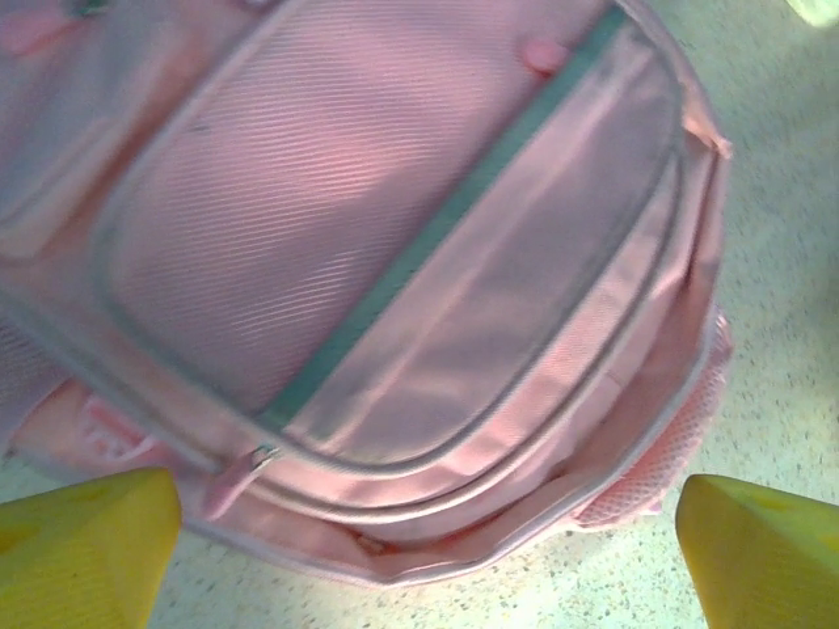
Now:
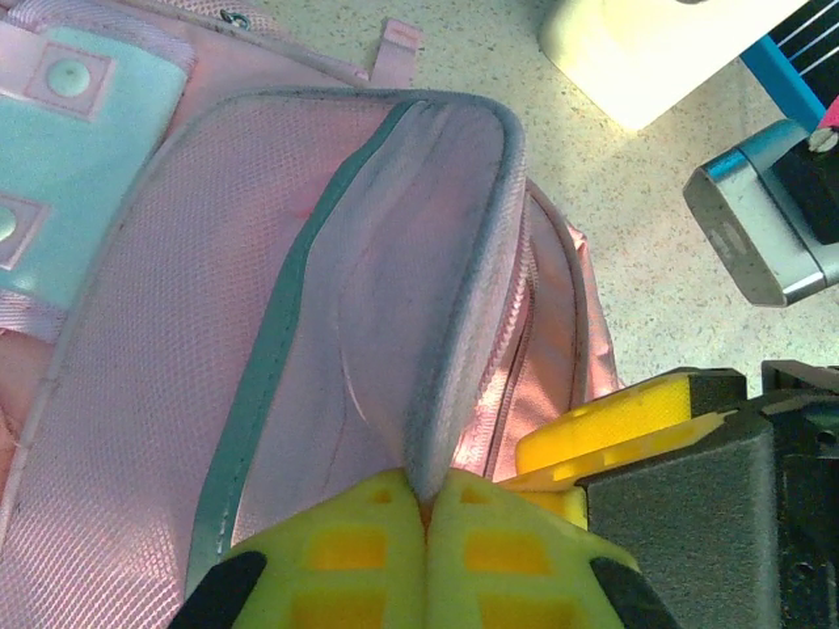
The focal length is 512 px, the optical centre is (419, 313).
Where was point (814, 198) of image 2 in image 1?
moved
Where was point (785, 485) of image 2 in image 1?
out of view
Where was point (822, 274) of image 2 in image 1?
moved
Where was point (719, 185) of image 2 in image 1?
moved
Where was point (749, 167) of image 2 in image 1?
moved
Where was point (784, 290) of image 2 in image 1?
moved
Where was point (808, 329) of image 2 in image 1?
out of view
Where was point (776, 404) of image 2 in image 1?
moved
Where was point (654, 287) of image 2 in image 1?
[813, 182]
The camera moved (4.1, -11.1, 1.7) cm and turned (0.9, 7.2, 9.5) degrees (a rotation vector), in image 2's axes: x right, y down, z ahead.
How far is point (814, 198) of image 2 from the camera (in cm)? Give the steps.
Match in image 1: it moved, so can't triangulate
Depth ≈ 11.7 cm
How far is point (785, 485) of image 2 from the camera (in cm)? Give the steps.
Match in image 1: out of view, so can't triangulate
Depth ≈ 9.9 cm
